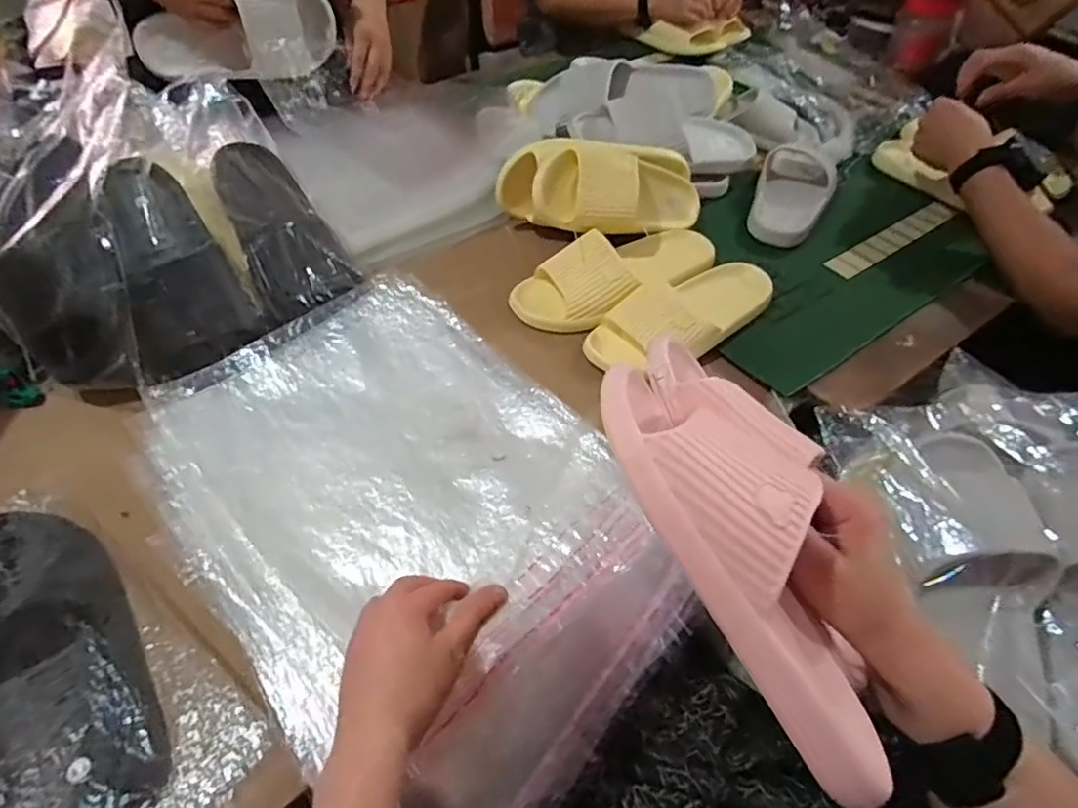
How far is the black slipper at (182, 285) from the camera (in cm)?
61.2
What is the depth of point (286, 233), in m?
0.624
